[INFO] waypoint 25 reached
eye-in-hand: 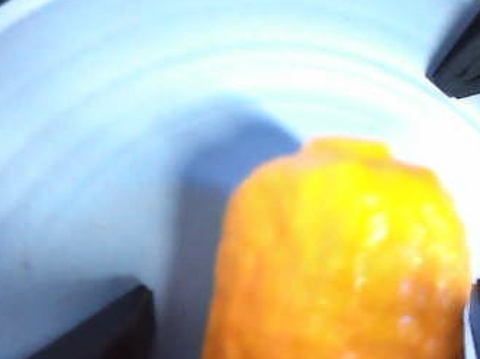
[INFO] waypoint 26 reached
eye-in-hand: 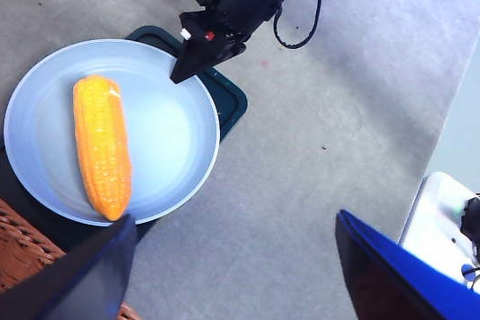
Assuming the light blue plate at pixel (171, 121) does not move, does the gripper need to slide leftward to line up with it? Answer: yes
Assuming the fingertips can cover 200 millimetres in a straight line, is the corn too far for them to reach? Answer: yes
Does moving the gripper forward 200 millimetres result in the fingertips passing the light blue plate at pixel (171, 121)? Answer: no
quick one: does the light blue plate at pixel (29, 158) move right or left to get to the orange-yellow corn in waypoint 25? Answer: right
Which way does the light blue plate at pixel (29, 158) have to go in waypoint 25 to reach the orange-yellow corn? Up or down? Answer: down
